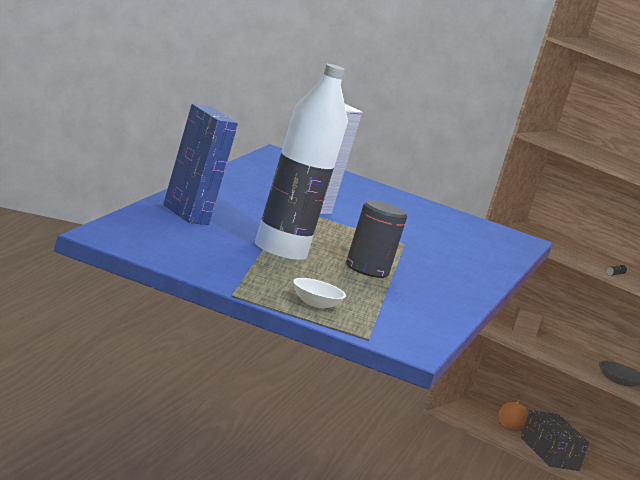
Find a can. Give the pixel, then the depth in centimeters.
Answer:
(376, 239), 333.9 centimeters

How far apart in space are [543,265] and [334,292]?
1996mm

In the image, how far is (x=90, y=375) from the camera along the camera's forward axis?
4.557 meters

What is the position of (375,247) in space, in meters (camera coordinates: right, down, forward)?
(0.089, 0.012, 3.342)

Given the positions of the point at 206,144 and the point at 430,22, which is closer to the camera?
the point at 206,144

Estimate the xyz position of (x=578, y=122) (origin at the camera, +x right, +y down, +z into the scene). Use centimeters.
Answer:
(62.1, -28.2, 498.7)

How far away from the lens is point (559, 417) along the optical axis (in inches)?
196.00

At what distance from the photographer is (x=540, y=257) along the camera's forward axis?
3.869 metres

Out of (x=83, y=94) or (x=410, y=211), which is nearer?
(x=410, y=211)

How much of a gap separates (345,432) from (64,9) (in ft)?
4.978

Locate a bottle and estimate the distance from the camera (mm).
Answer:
(304, 169), 3281 mm

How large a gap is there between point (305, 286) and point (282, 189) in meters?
0.226

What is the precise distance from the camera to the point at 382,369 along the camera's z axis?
297.9 centimetres

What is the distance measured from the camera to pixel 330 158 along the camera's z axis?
3.291 m

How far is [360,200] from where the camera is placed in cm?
387.8

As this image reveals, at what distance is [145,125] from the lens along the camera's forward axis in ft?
18.556

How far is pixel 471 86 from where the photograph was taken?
584.5 centimetres

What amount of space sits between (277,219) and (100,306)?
1813 mm
